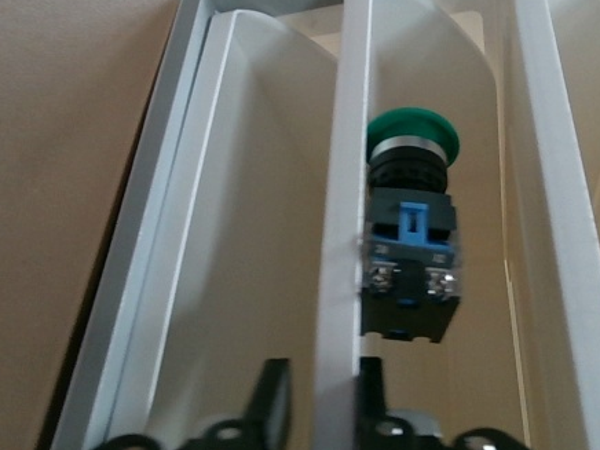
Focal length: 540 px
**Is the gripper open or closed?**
Open.

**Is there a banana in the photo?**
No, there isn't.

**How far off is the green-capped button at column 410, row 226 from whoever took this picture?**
About 16.8 centimetres.

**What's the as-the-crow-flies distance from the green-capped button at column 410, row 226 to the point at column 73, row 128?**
About 11.5 centimetres, straight-line.

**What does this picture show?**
A robot gripper's view of pale, divided compartments, one of which holds a push button with a green cap and a black body with blue parts.

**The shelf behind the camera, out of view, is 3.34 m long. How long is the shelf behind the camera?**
The shelf behind the camera is 3.34 m long.

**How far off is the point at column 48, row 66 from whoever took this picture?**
17.2 centimetres, roughly.

